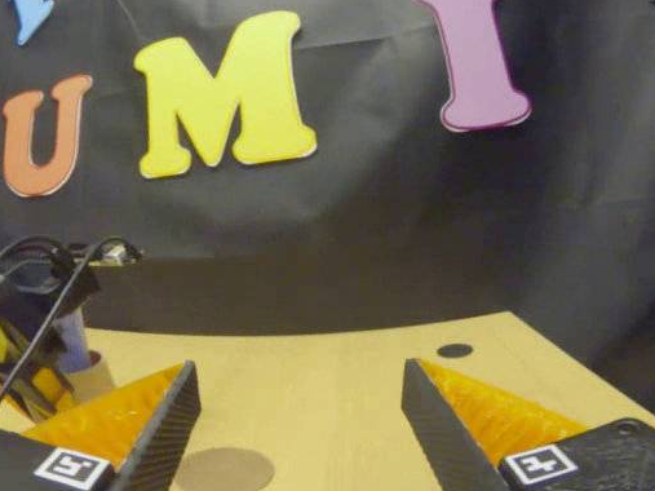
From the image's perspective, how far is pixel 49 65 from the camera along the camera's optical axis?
80.7 centimetres

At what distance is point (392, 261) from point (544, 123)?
37.7 centimetres

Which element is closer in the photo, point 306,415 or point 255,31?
point 306,415

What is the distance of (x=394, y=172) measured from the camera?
66.7cm

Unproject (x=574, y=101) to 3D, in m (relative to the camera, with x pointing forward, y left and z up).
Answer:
(0.578, -0.433, 0.259)

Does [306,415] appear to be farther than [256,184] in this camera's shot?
No

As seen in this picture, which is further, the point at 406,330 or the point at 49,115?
the point at 49,115

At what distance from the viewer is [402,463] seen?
0.360 m

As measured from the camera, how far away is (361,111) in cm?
66.2

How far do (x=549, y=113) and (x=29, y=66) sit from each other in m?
1.266

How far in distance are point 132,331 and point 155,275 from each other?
6.53 inches

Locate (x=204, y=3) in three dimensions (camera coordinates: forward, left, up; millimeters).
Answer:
(709, 260, 578)

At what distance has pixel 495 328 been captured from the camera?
65.9 centimetres

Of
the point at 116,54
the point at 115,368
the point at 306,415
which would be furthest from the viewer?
the point at 116,54

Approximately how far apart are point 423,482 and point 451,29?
28.31 inches

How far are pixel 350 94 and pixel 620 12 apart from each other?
0.578 meters

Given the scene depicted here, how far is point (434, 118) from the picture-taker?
24.89 inches

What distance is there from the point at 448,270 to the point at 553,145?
1.000ft

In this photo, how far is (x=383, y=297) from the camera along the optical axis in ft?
2.390

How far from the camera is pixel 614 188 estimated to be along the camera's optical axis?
58.5 cm

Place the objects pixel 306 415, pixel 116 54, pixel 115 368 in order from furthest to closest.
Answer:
pixel 116 54, pixel 115 368, pixel 306 415

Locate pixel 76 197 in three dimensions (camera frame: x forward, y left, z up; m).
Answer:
(0.796, 0.558, 0.104)

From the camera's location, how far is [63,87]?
2.638 feet
